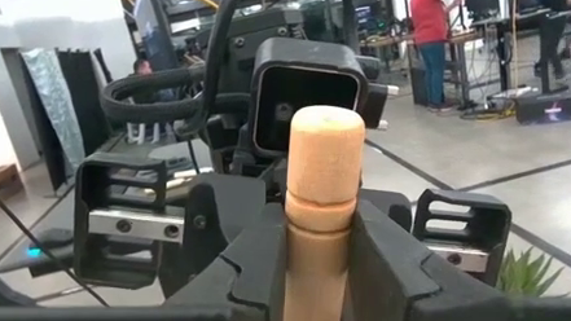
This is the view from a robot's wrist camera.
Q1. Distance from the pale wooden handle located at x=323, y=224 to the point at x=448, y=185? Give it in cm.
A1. I'd say 324.3 cm.

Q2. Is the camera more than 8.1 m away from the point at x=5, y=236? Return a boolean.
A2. false

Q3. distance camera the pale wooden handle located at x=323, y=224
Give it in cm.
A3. It's 9.4 cm away.

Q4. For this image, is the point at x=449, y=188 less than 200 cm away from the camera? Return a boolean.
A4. false

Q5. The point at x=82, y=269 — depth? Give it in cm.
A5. It's roughly 18.4 cm from the lens.

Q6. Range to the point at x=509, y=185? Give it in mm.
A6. The camera is 2912 mm from the point at x=509, y=185.

